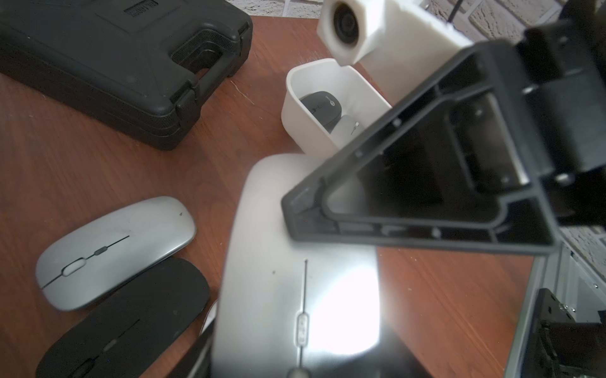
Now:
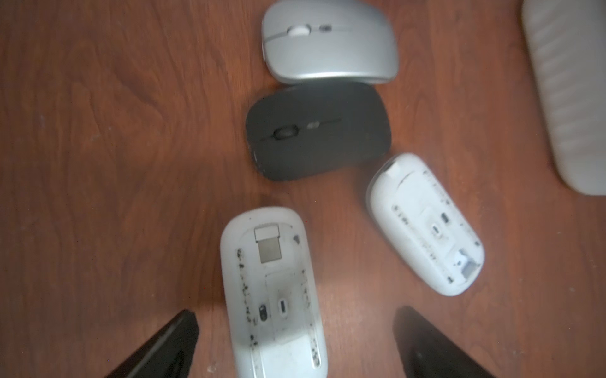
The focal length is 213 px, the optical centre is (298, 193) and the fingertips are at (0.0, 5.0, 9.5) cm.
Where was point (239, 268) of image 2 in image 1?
out of view
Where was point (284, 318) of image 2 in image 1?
out of view
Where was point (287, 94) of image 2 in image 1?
[74, 331]
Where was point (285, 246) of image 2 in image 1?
out of view
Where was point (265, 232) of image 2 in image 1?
out of view
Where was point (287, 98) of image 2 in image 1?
[73, 335]
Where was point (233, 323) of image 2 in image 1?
out of view
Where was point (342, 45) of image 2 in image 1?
[124, 252]
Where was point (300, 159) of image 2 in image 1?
out of view
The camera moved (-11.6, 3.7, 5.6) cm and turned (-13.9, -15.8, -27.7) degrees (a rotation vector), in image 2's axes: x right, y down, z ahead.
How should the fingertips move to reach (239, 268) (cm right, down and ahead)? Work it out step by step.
In image 1: out of view, so can't triangulate
Depth by eye ≈ 11.6 cm
Right of the camera ≈ -3.2 cm
Down from the camera ≈ 3.8 cm
From the fingertips = (right, down, depth) - fingertips = (-3.2, 3.8, 11.6) - (0.0, 5.0, 9.5) = (-3.2, -1.2, 2.1) cm
Between the fingers? no
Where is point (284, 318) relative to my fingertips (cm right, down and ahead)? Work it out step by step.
In image 1: out of view, so can't triangulate
Depth by eye ≈ 11.7 cm
Right of the camera ≈ -0.8 cm
Down from the camera ≈ 6.4 cm
From the fingertips = (right, down, depth) - fingertips = (-0.8, 6.4, 11.7) - (0.0, 5.0, 9.5) = (-0.8, 1.4, 2.2) cm
Between the fingers? no
